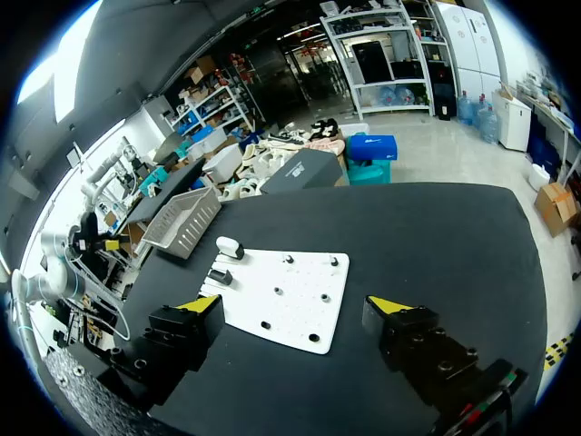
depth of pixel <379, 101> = 90.1 in
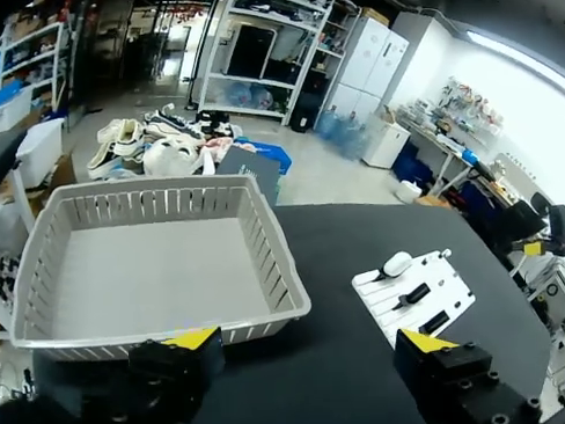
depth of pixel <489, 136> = 88.6 in
